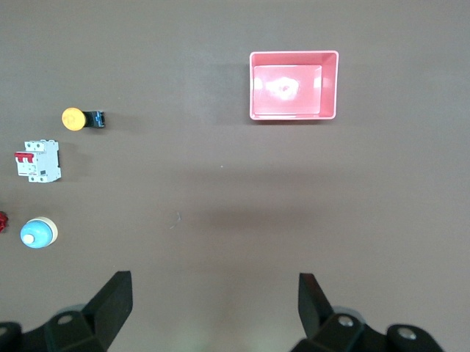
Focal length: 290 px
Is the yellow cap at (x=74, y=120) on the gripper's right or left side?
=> To center on the yellow cap at (x=74, y=120), the arm must translate left.
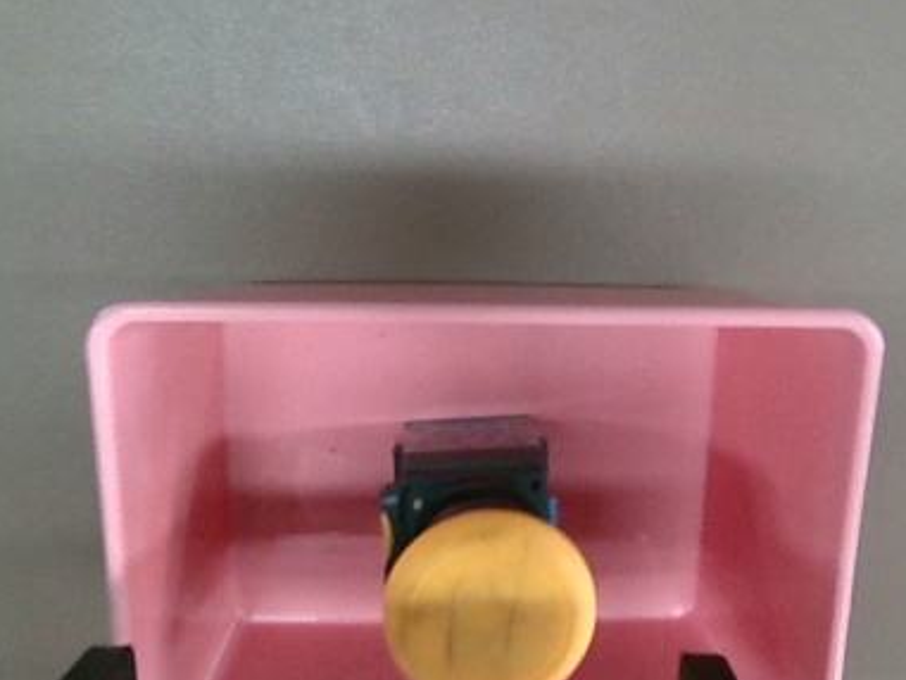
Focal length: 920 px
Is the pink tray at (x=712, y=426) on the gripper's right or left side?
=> To center on the pink tray at (x=712, y=426), the arm must translate right.
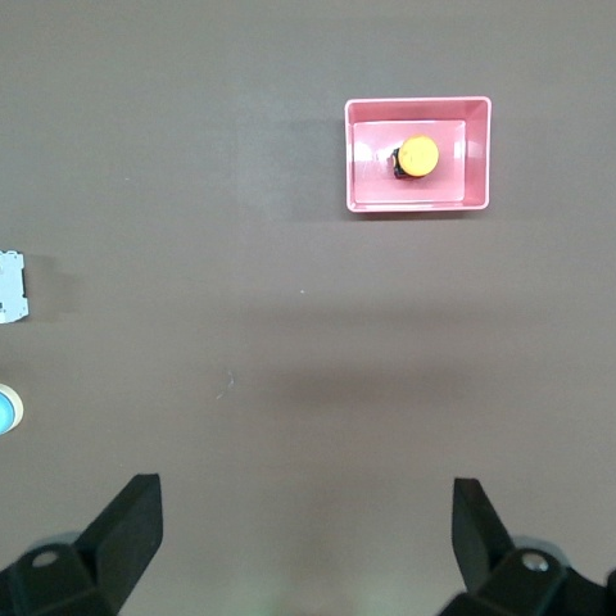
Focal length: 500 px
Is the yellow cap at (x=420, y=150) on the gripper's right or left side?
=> To center on the yellow cap at (x=420, y=150), the arm must translate right.
